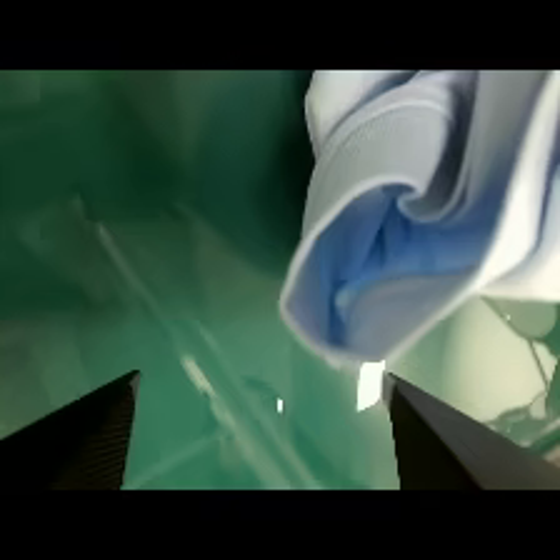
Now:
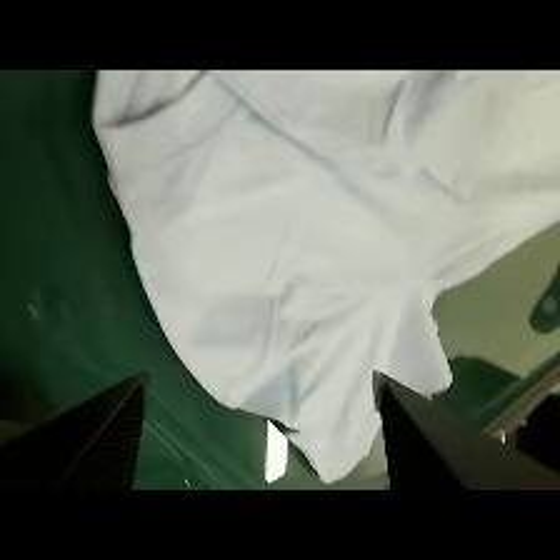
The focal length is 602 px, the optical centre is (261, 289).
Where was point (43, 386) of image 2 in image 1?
out of view
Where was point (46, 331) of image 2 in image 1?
out of view
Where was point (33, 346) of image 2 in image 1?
out of view
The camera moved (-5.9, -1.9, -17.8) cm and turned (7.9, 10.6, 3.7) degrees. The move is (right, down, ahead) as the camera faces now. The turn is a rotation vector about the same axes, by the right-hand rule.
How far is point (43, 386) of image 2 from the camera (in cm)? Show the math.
Match in image 1: out of view, so can't triangulate
Depth by eye ≈ 26.6 cm
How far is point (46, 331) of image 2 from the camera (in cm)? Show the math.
Match in image 1: out of view, so can't triangulate
Depth by eye ≈ 25.7 cm
